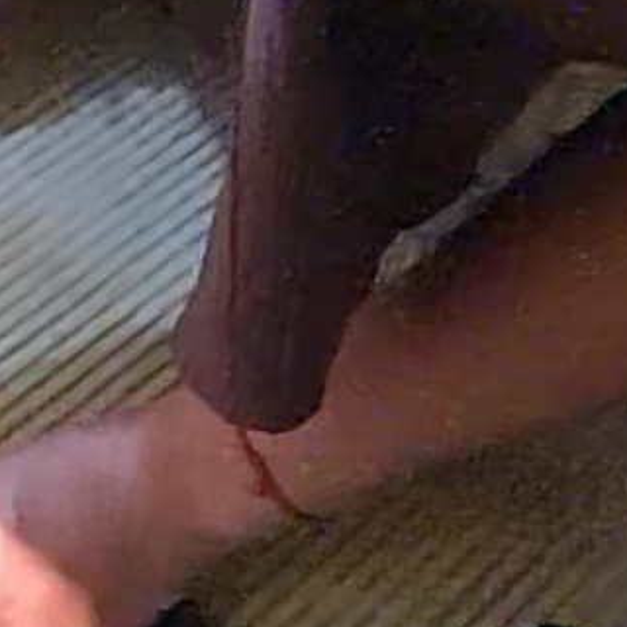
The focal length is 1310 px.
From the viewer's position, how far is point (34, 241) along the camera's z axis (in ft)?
1.74

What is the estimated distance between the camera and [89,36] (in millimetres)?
570

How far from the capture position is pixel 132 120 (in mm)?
557

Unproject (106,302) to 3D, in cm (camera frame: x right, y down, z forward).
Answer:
(-8.2, -0.4, 51.4)

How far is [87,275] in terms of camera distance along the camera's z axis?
0.52 m

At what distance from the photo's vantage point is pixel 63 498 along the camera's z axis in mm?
403

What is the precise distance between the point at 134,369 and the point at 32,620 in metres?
0.13

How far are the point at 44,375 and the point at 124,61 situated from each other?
0.502ft

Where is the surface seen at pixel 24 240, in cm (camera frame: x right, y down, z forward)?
(-11.8, -3.0, 52.9)

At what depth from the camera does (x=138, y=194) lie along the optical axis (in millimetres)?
541

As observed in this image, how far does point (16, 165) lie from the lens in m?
0.55

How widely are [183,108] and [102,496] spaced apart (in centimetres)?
21.3

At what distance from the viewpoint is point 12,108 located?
21.90 inches

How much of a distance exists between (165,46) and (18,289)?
131 millimetres

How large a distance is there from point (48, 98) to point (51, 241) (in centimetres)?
7.1

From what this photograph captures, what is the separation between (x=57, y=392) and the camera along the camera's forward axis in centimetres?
49.2

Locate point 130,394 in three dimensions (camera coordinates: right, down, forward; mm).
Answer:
(-69, 31, 491)
